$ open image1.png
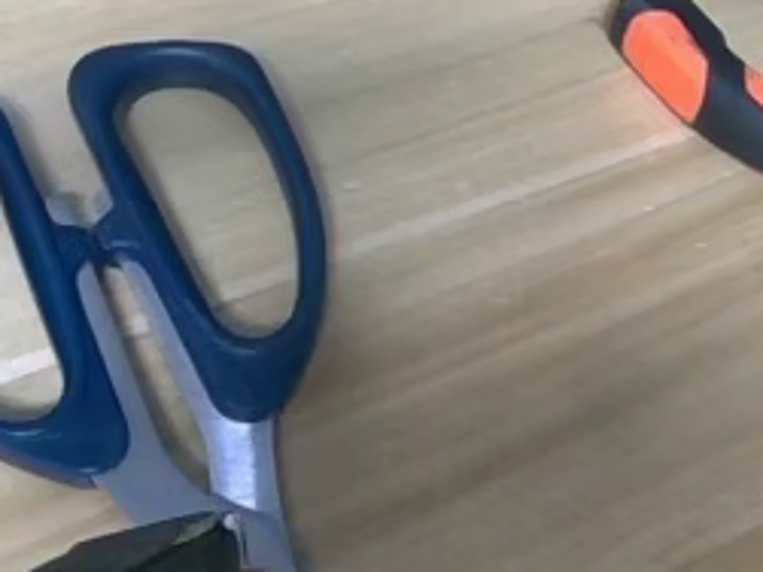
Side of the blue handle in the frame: left.
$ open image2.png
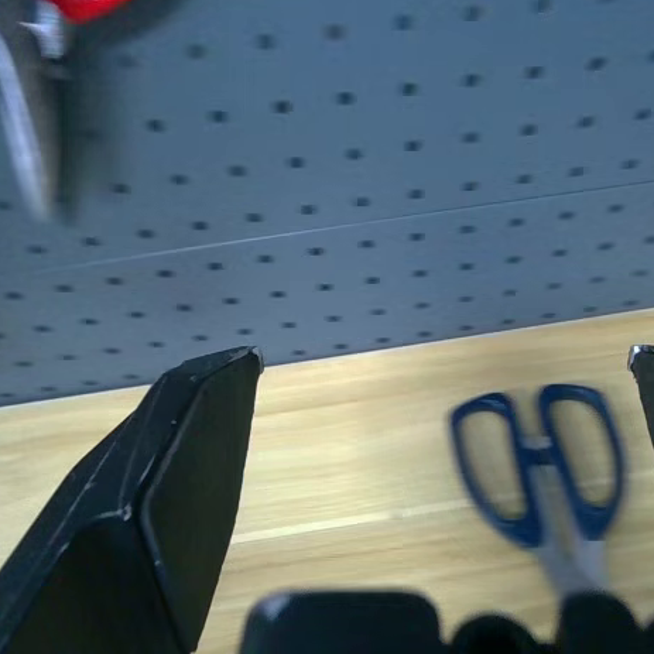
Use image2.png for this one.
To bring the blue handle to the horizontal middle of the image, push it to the left.
